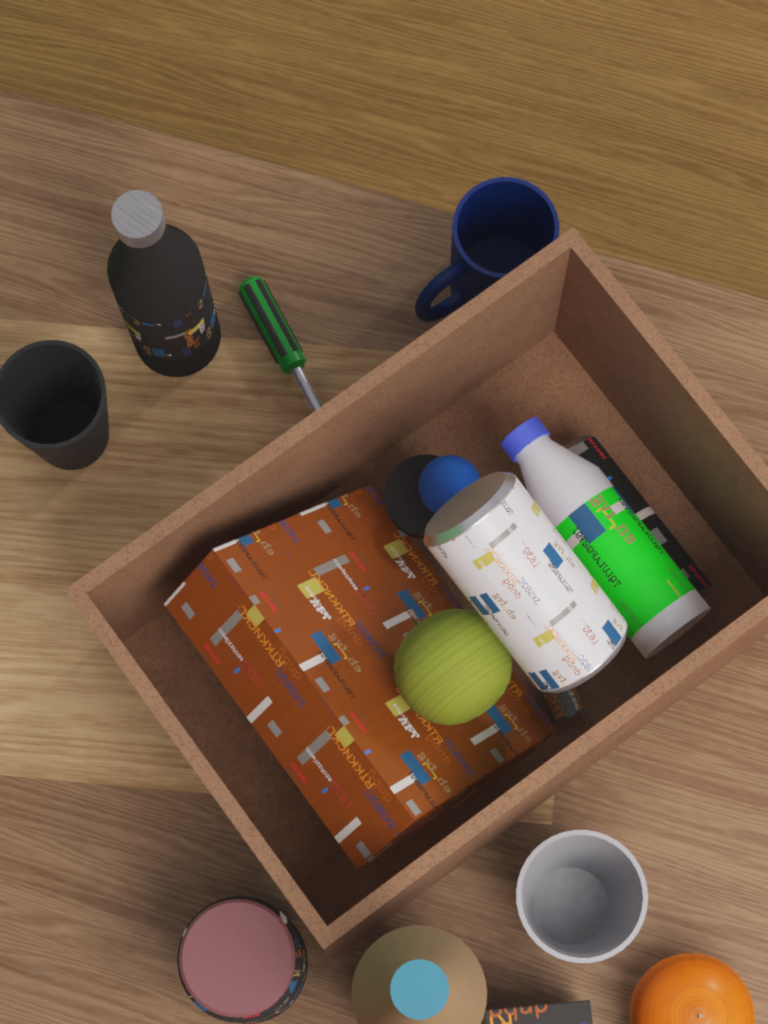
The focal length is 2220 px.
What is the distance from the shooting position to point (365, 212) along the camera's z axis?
1.548 metres

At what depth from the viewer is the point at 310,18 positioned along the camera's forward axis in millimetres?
2604

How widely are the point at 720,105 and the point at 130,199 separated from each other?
4.617 ft

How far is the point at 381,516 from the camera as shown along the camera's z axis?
4.728 ft

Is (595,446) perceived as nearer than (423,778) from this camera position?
No

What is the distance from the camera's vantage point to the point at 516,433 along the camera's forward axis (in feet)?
4.637

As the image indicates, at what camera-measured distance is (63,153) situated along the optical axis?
156.1cm

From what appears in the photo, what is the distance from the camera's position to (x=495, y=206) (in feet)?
4.861

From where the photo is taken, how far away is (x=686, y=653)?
57.81 inches

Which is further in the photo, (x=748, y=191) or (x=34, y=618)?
(x=748, y=191)

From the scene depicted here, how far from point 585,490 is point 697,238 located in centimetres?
120.4

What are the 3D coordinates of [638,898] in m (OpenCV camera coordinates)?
(0.154, 0.234, 1.345)

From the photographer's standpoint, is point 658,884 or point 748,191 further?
point 748,191

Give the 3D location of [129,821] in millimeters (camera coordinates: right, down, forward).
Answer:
(-166, 202, 1452)

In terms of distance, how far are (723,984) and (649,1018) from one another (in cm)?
5.0

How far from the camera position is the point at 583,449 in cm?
144.9

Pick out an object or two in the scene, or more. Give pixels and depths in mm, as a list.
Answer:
- bottle (161,288): 1367 mm
- cup (582,896): 1433 mm

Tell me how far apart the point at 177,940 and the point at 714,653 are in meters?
0.403
